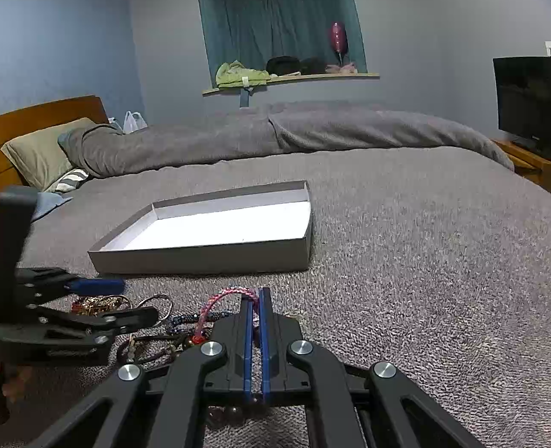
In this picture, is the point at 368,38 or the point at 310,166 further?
the point at 368,38

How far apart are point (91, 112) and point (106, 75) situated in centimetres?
52.4

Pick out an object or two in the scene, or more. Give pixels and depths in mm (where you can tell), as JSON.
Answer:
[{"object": "box", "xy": [205, 257], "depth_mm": 262}, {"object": "television", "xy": [538, 101]}, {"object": "bedspread", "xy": [427, 231], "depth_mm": 284}]

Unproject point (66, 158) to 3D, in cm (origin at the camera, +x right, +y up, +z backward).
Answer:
(-105.8, 35.1, -100.5)

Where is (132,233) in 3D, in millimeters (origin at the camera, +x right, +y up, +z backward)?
(-239, -15, -395)

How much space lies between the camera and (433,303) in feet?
0.614

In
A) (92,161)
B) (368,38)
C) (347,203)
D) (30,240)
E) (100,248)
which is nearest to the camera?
(100,248)

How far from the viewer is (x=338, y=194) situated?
0.440m

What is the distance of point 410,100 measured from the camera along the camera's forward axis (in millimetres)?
2008

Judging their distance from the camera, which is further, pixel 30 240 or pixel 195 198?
pixel 30 240

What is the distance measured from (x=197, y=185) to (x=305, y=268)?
0.466 meters

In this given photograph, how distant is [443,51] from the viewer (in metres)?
1.680

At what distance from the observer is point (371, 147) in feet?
2.442

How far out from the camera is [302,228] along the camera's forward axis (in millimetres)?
338

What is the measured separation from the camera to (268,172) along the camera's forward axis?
0.636 metres

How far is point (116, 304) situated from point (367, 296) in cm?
25.2

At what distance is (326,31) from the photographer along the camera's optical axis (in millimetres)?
2289

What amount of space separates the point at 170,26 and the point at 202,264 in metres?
2.699
